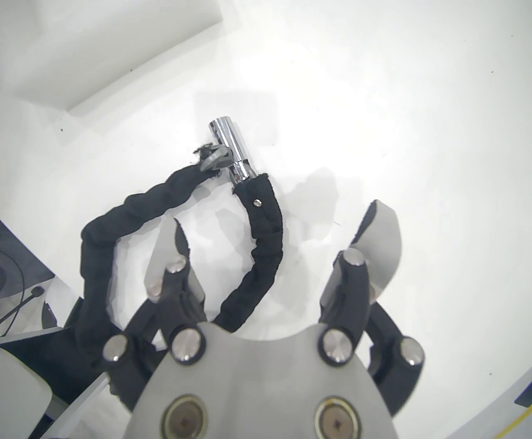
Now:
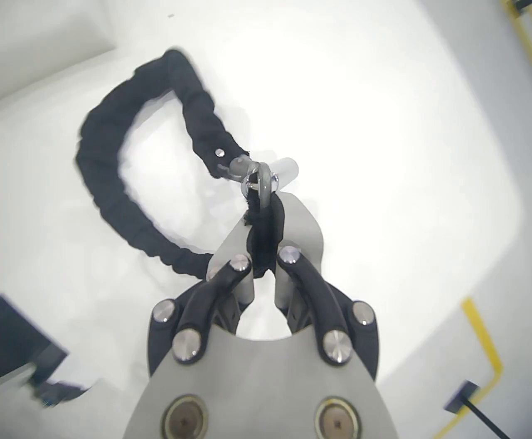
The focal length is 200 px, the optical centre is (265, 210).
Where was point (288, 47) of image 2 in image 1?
out of view
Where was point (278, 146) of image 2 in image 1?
[427, 123]
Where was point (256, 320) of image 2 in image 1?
hidden
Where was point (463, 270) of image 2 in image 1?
out of view
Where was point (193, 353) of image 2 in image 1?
on the gripper
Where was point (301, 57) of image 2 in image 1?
[446, 11]
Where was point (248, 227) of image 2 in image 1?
moved
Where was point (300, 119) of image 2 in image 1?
[452, 87]
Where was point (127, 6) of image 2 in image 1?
out of view
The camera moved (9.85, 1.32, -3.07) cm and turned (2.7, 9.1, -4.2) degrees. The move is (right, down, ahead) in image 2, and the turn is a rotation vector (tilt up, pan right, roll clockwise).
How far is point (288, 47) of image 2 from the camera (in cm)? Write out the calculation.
Match in image 1: out of view, so can't triangulate
Estimated depth ≈ 20.1 cm
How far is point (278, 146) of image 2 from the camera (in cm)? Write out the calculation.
Match in image 1: (427, 123)
Lens distortion: too large to triangulate
Estimated depth ≈ 21.2 cm
